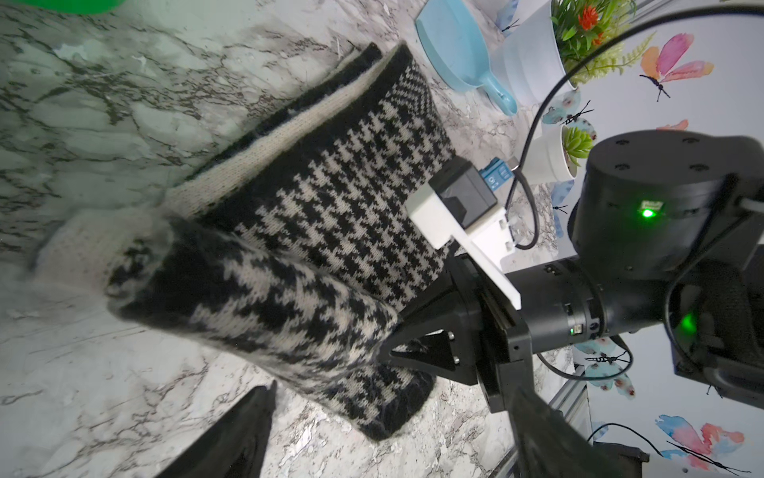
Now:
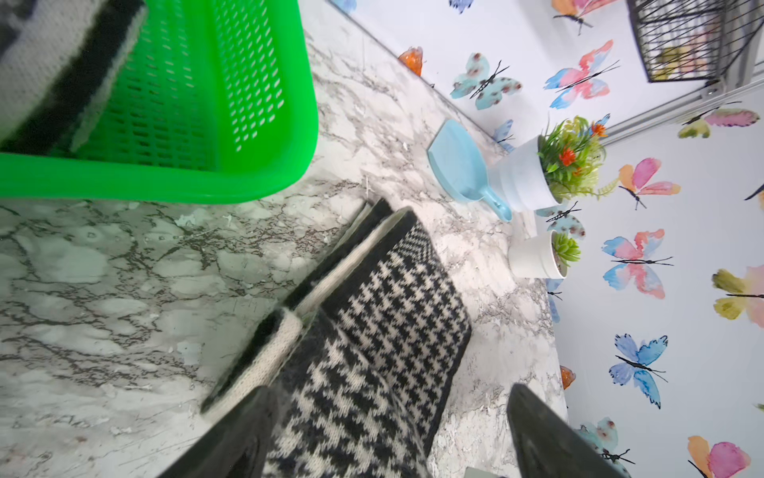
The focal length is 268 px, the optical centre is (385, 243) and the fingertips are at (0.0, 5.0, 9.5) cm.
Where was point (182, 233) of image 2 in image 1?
[70, 70]
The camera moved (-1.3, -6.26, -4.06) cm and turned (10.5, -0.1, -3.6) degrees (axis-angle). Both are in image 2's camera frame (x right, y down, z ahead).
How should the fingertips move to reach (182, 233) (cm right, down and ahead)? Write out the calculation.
Match in image 1: (70, 70)
Lens distortion: small
With the camera's turn undone = (70, 70) rotated by (-10.5, 0.1, 3.6) degrees = (110, 116)
Parallax in y = 116 - 233 = -117 px
Pixels from centre = 116 - 243 = -127 px
Depth = (focal length × move down - pixels from centre × move ahead) / parallax = (268 × (-6.26) - (-127) × (-4.06)) / (-117) = (-1677.68 - 515.62) / (-117) = -2193.3 / (-117) = 18.7 cm
Right of the camera = (x - centre x) × depth / focal length = (182 - 385) × 18.7 / 268 = -14.2 cm
Down from the camera = (y - centre y) × depth / focal length = (233 - 243) × 18.7 / 268 = -0.7 cm
Offset = (right, down, depth) - fingertips = (-14.2, -0.7, 18.7) - (0.0, 5.0, 9.5) = (-14.2, -5.7, 9.2) cm
Between the fingers? no
